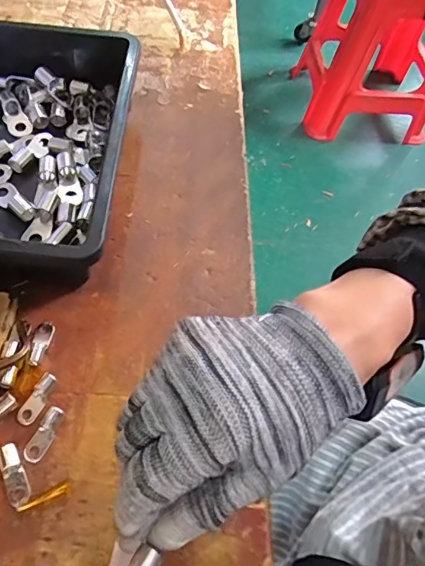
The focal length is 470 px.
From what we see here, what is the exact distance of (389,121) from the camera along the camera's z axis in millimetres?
1434

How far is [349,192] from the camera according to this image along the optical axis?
1.391 metres

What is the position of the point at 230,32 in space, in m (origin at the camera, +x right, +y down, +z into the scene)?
(0.022, -0.294, 0.520)

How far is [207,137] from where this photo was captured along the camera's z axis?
43.8cm

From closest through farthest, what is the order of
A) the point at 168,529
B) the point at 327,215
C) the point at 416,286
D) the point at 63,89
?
the point at 168,529
the point at 416,286
the point at 63,89
the point at 327,215

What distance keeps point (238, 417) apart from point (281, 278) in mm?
1055

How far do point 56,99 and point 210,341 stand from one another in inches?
12.23

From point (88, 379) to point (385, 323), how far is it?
0.189 metres

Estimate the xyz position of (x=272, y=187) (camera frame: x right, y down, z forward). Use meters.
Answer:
(0.173, -0.278, 1.349)

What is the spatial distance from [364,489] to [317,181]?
1.055m

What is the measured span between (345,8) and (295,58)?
28.8cm

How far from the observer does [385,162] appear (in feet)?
4.865

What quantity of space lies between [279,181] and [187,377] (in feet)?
4.017

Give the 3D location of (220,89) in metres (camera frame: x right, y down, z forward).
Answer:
(0.009, -0.203, 0.473)

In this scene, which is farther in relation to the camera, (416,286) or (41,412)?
(41,412)

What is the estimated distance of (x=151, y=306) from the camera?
346 millimetres

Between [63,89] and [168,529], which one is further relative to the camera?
[63,89]

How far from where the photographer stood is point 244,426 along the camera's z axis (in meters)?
0.188

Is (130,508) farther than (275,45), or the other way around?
(275,45)

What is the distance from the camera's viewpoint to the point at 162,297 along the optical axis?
1.149 ft

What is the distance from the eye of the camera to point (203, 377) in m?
0.197

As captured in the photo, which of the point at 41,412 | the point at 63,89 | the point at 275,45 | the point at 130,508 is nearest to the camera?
the point at 130,508

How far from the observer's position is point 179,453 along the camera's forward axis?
188mm
